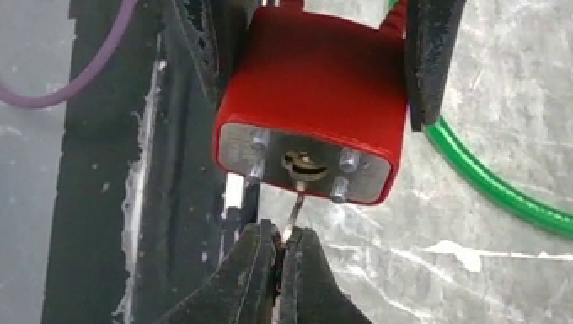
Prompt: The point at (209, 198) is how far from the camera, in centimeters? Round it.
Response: 45 cm

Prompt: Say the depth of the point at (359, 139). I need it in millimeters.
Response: 126 mm

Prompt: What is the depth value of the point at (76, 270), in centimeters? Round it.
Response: 45 cm

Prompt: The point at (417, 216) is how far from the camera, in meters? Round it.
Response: 0.44 m

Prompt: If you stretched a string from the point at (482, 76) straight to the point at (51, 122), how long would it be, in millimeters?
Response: 273 mm

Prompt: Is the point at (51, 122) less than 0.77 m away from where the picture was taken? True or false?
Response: true

